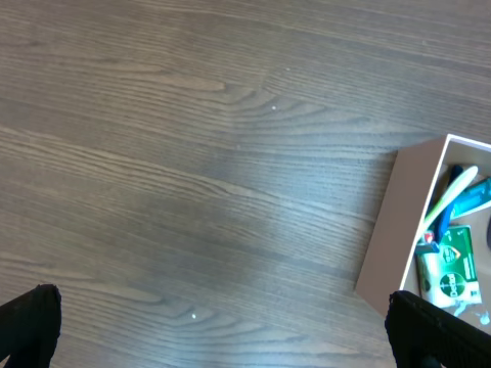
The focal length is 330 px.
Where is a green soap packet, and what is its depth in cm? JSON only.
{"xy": [449, 286], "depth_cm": 37.2}
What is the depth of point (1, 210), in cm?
44.4
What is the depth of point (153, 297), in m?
0.425
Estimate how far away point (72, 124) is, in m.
0.442
